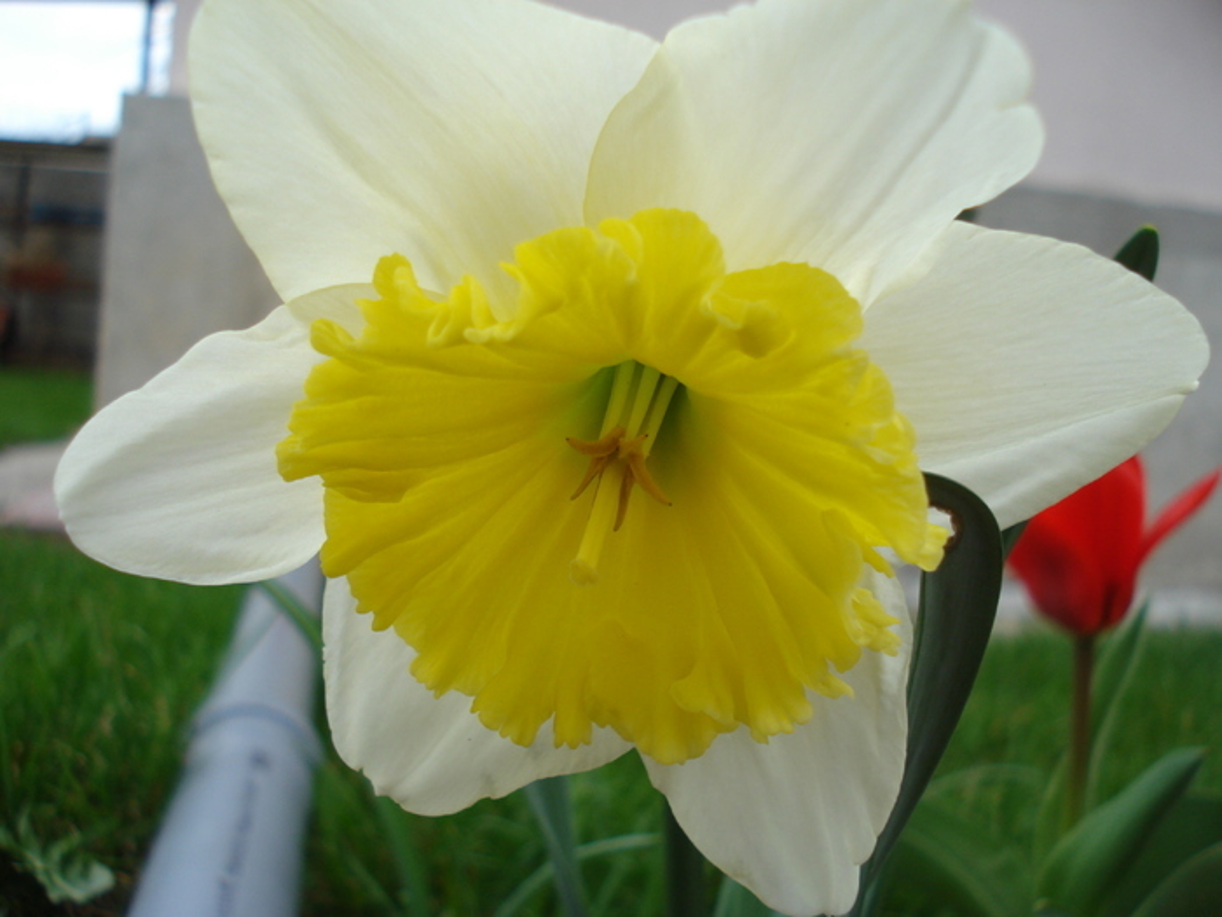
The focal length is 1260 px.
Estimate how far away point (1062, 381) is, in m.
0.102
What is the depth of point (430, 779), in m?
0.115
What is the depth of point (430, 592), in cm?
11.7
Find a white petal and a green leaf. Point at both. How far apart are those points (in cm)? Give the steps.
White petal: pixel (1030, 364), depth ≈ 10.3 cm
Green leaf: pixel (945, 650), depth ≈ 10.2 cm
Difference in the image plane ≈ 2.4 cm
Depth difference = 10.3 - 10.2 = 0.1 cm
Straight-line distance = √(difference in the image plane² + depth difference²) = √(2.4² + 0.1²) = 2.4 cm
